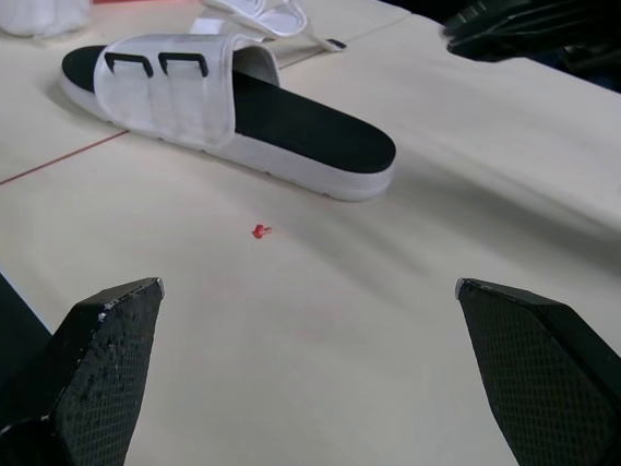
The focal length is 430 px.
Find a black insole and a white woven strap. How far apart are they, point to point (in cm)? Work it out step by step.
Black insole: pixel (323, 128), depth ≈ 30.6 cm
White woven strap: pixel (164, 85), depth ≈ 27.8 cm
Gap in the image plane ≈ 10.9 cm
Depth gap = 30.6 - 27.8 = 2.8 cm
Total distance = √(gap in the image plane² + depth gap²) = √(10.9² + 2.8²) = 11.3 cm
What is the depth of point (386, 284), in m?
0.243
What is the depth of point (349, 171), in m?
0.276
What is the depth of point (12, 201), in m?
0.233
